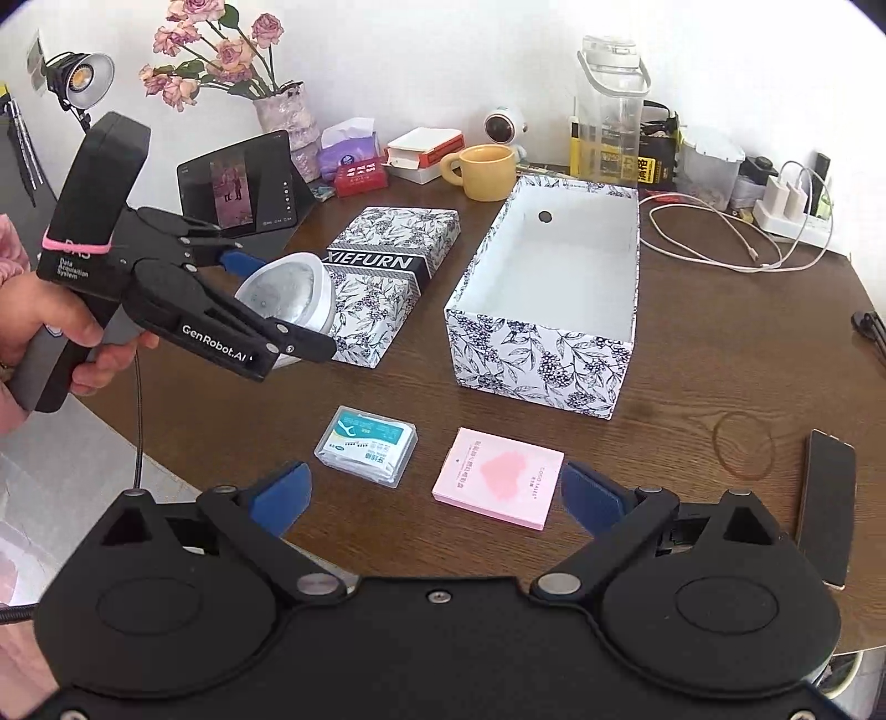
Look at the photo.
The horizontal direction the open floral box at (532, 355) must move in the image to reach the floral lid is left.
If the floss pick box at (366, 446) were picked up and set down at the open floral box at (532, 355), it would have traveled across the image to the right.
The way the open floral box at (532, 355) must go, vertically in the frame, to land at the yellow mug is up.
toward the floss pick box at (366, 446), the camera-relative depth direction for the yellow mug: closer
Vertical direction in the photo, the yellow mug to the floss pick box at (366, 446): down.
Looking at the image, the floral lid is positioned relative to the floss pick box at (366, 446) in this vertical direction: up.
